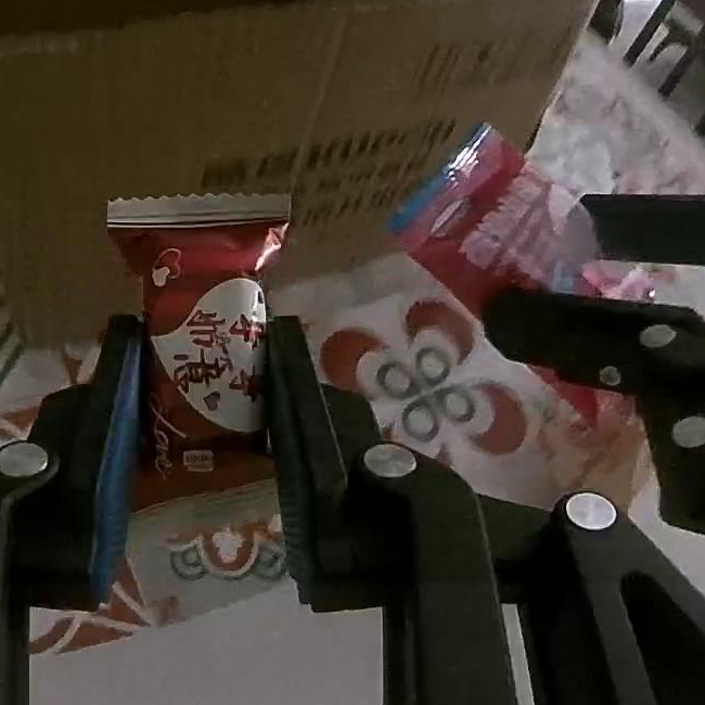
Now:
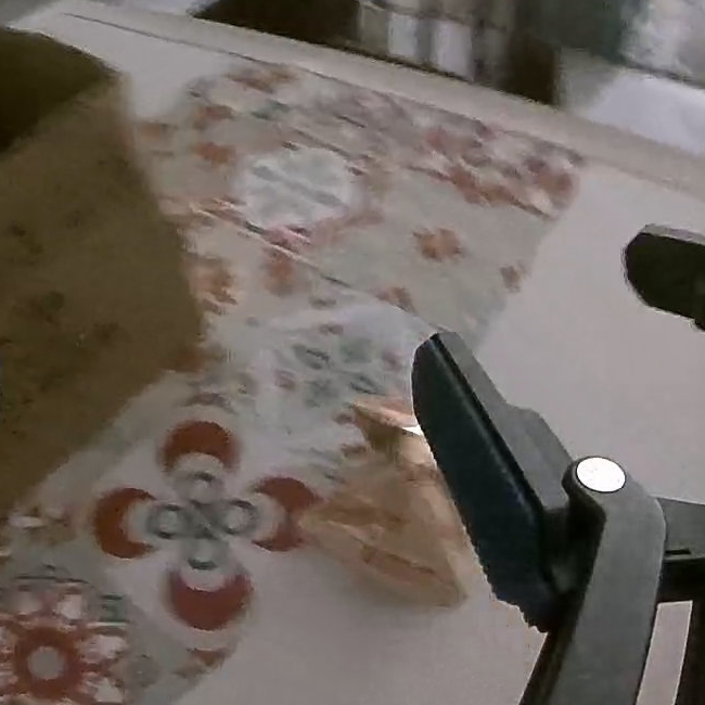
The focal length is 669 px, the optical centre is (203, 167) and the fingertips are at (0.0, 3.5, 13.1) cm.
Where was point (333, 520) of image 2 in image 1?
[572, 439]
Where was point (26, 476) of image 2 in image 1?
[285, 275]
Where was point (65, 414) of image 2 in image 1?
[334, 240]
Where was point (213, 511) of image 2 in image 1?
[437, 389]
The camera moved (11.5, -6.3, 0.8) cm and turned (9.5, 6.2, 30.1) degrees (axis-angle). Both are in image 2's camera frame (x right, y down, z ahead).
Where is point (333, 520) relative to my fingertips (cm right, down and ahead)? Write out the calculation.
Match in image 1: (572, 439)
Lens distortion: too large to triangulate
Depth by eye ≈ 20.7 cm
Right of the camera ≈ 4.5 cm
Down from the camera ≈ 12.3 cm
Offset = (right, down, depth) - fingertips = (4.5, 12.3, 20.7) - (0.0, 3.5, 13.1) = (4.5, 8.8, 7.6) cm
If I closed now, would that point be between the fingertips? no
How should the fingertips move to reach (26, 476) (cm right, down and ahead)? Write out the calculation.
Match in image 1: (285, 275)
Lens distortion: too large to triangulate
Depth by eye ≈ 26.8 cm
Right of the camera ≈ -7.9 cm
Down from the camera ≈ 13.8 cm
Offset = (right, down, depth) - fingertips = (-7.9, 13.8, 26.8) - (0.0, 3.5, 13.1) = (-7.9, 10.3, 13.7) cm
If I closed now, would that point be between the fingertips? no
